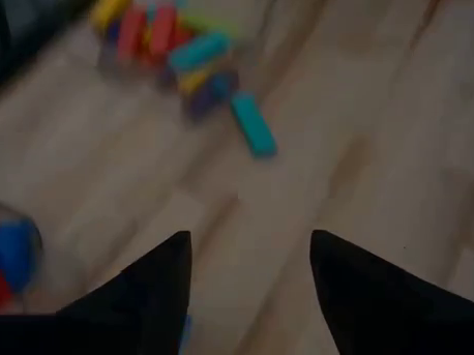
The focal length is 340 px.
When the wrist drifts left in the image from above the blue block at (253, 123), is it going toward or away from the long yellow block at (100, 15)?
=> Toward
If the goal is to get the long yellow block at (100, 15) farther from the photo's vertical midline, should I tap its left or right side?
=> Right
